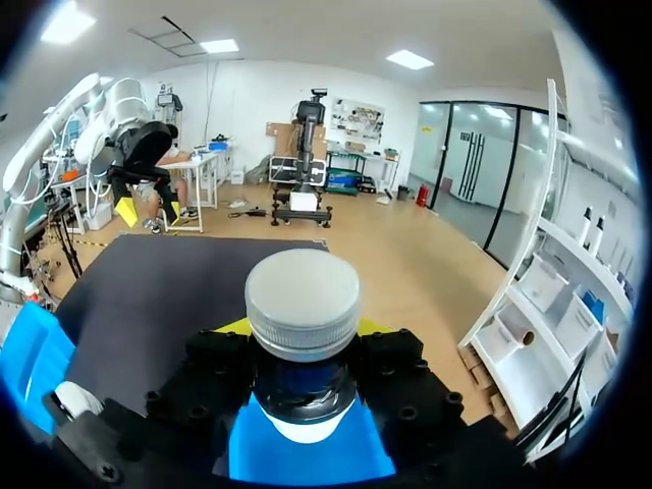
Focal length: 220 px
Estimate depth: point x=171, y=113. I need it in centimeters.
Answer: about 288.0 cm
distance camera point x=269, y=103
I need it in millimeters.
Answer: about 3369 mm
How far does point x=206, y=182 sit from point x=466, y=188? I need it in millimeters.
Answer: about 4013 mm
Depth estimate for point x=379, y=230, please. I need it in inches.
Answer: about 102.5 in
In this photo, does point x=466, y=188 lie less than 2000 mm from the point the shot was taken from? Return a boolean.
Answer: false
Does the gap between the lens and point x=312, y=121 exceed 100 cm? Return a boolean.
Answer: true
